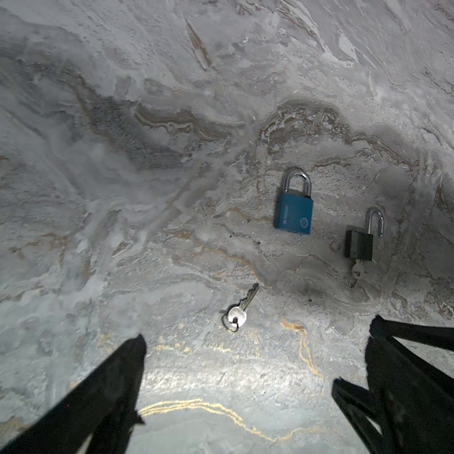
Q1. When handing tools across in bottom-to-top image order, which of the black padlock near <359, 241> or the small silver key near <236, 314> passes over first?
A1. the small silver key

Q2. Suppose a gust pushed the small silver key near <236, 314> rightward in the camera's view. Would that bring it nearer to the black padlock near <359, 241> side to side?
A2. yes

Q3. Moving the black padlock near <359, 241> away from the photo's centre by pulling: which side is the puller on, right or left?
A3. right

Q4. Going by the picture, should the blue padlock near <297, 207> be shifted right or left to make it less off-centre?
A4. left

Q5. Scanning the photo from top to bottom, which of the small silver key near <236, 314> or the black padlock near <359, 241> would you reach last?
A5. the small silver key

